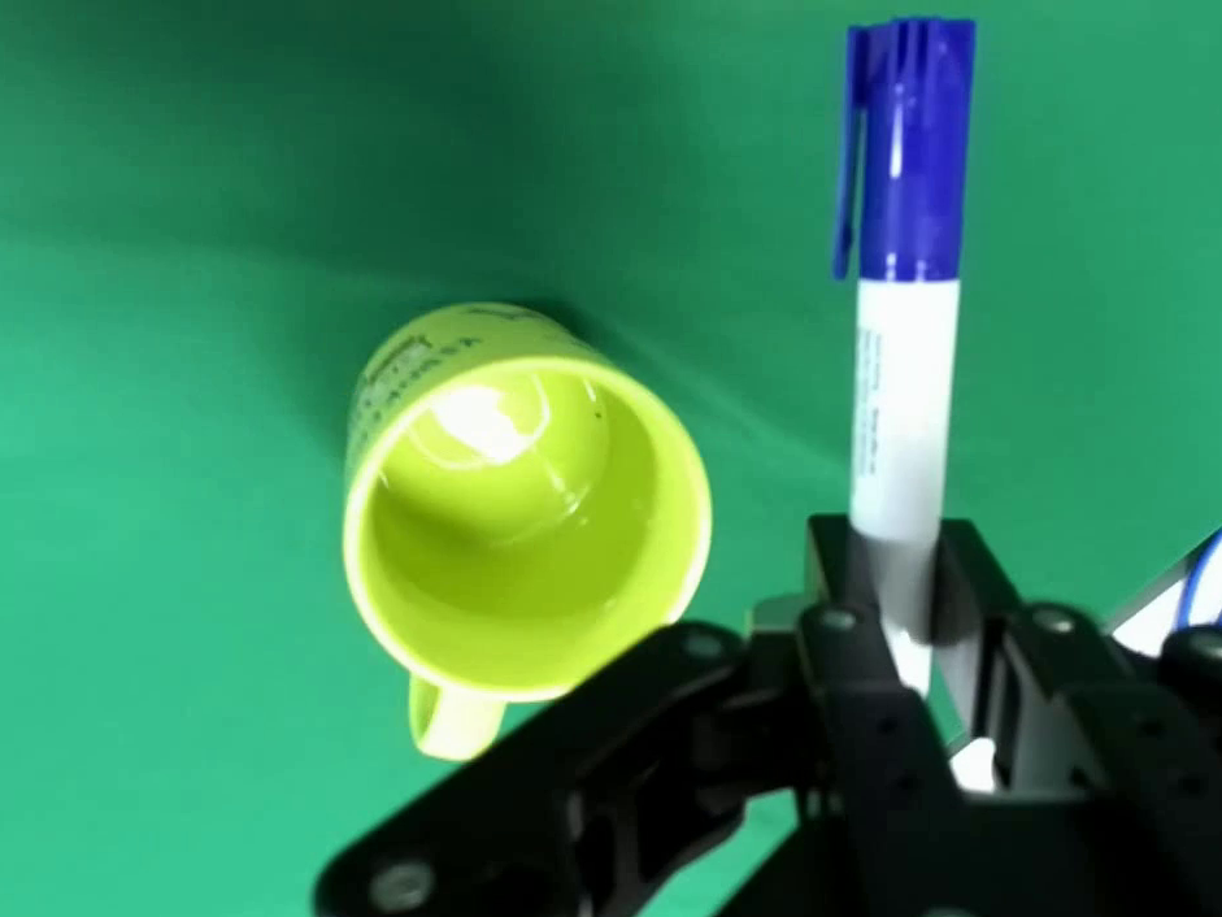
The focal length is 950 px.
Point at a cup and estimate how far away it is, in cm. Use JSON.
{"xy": [527, 485], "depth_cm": 31.1}
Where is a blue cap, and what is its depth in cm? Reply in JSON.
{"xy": [908, 53], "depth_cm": 13.6}
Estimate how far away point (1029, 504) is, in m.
0.402
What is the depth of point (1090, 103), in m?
0.350
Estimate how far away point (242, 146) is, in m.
0.259
